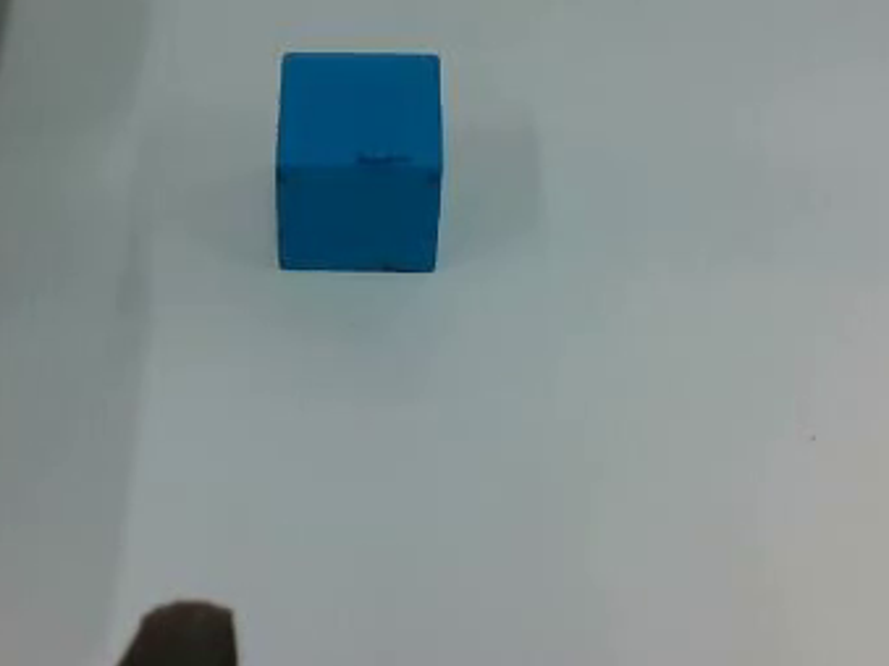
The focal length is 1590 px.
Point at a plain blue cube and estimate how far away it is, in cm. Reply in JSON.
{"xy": [355, 114], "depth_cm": 47.5}
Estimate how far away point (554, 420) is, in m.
0.462
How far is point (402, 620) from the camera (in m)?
0.421
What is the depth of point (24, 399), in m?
0.469
